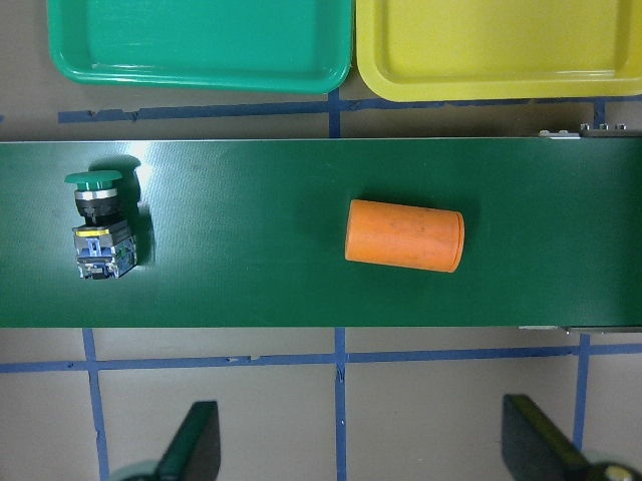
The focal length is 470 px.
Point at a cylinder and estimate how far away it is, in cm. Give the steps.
Location: (388, 234)
Opposite edges: (348, 229), (462, 243)
Span in the image = √((462 − 348)² + (243 − 229)²) = 115 px
Physical span ≈ 8.2 cm
Depth = focal length × physical span / span in the image = 470 × 8.2 / 115 = 33.5 cm
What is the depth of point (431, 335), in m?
0.45
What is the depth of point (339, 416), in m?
0.47
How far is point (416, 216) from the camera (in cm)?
34.0
